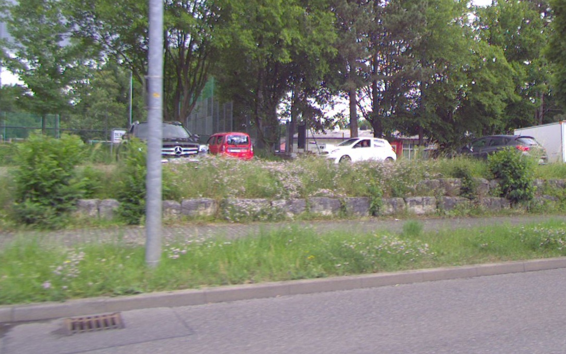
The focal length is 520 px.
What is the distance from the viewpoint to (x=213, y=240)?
7409 millimetres

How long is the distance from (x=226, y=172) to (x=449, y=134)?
26.9 metres

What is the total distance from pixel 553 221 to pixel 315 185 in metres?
5.29

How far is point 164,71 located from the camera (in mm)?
29038

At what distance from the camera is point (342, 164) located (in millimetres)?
12949

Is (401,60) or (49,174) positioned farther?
(401,60)

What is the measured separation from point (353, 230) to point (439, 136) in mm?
28030

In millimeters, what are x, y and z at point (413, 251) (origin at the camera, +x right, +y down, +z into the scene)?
(2033, 1115, 7833)

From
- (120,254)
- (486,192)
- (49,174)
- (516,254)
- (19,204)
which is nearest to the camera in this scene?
(120,254)

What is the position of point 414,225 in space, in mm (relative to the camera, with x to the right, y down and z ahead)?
(2472, 887, 9460)

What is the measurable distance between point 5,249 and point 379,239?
196 inches

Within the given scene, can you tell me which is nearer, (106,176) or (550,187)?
(106,176)

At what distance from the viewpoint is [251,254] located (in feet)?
23.7

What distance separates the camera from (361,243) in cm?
763

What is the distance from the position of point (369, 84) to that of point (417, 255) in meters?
26.8

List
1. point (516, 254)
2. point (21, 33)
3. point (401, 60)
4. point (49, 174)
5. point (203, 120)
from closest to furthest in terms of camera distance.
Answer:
point (516, 254) → point (49, 174) → point (21, 33) → point (401, 60) → point (203, 120)

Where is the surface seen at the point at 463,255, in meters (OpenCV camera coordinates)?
(2.81, 1.17, 7.75)

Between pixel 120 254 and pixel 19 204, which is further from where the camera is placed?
pixel 19 204

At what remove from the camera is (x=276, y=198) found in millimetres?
11410

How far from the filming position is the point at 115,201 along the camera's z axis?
1031 centimetres

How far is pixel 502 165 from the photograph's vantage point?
48.4 ft

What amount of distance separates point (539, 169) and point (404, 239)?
10.4 meters

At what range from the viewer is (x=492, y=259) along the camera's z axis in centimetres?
754
